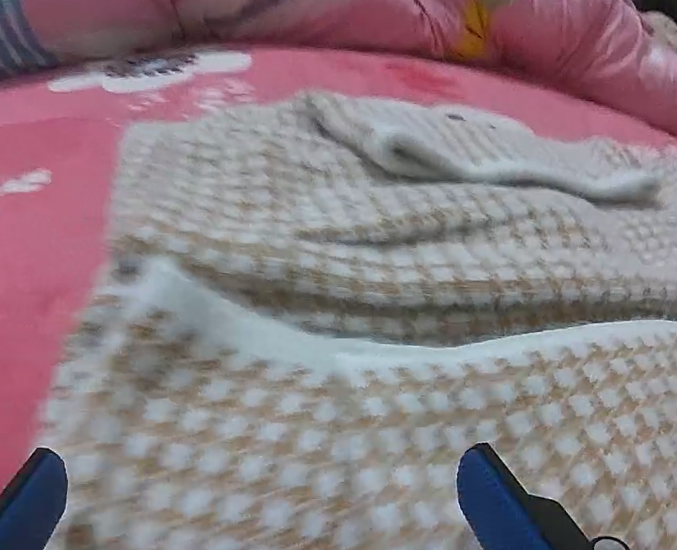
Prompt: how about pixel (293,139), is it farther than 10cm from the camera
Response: Yes.

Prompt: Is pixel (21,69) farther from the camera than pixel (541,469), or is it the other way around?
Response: pixel (21,69)

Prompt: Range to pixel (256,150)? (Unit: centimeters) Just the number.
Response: 26.2

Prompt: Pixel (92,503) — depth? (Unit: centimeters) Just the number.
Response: 11.8

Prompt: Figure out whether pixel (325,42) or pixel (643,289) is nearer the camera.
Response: pixel (643,289)

